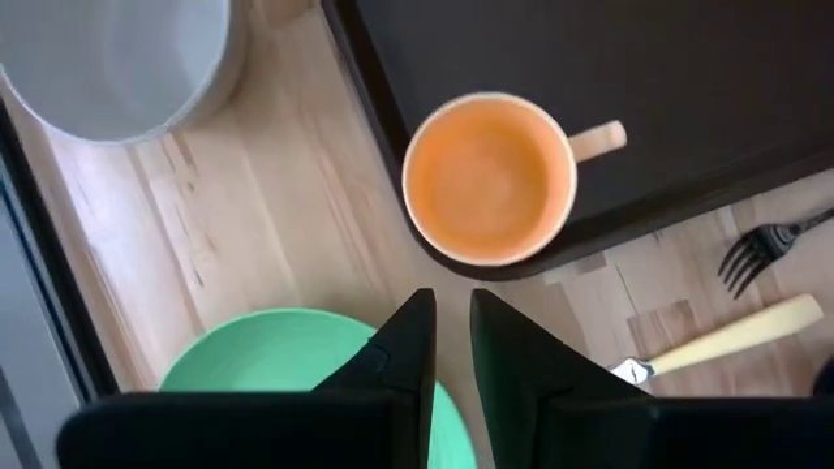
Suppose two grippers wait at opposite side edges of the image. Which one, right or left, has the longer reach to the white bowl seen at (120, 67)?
right
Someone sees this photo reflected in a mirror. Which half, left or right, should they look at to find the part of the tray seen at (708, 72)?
left
